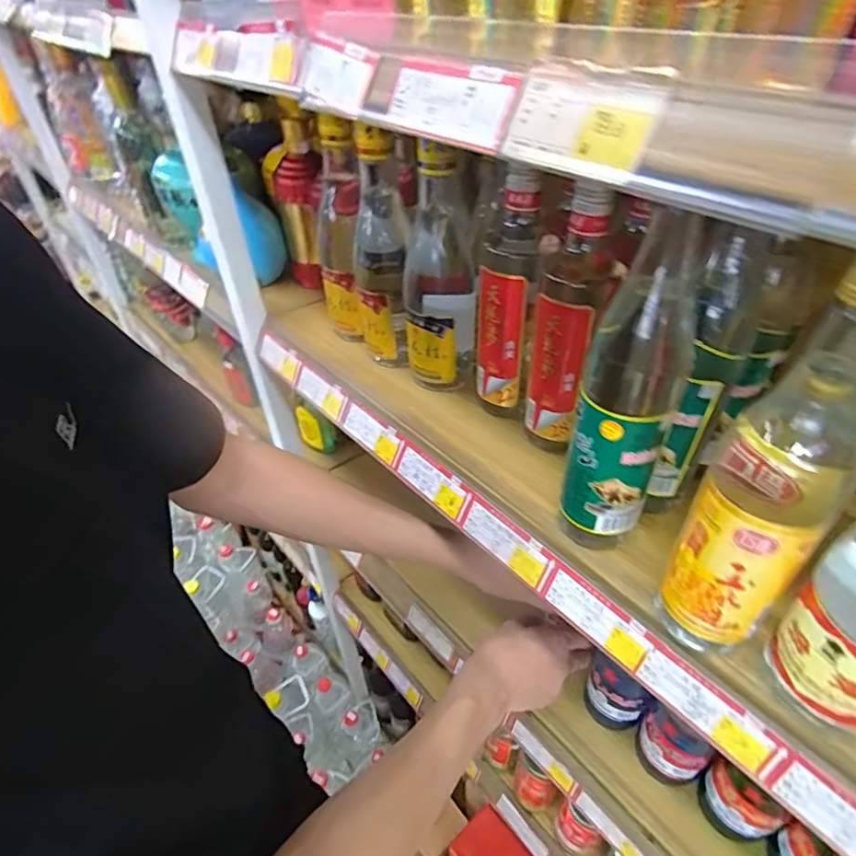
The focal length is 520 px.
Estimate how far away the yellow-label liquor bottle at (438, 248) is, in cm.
51.6
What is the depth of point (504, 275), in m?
0.45
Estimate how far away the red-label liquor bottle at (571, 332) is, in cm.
43.9
